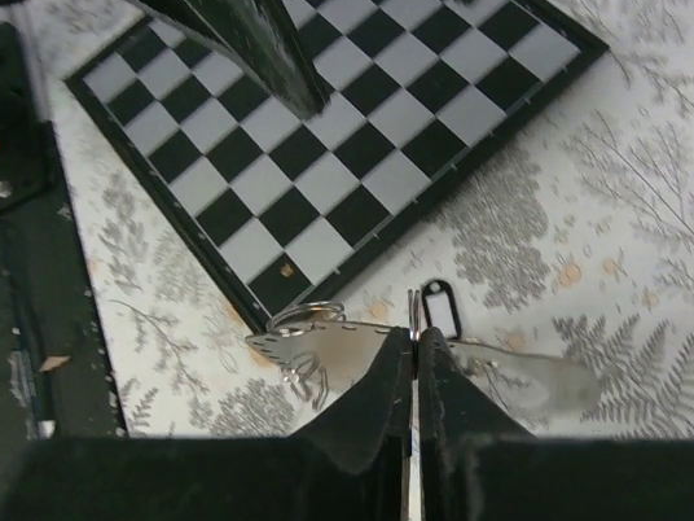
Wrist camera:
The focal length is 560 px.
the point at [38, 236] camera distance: 0.488m
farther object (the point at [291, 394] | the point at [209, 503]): the point at [291, 394]
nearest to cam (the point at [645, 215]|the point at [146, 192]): the point at [645, 215]
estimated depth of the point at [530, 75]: 0.385m
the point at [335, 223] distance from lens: 0.392m
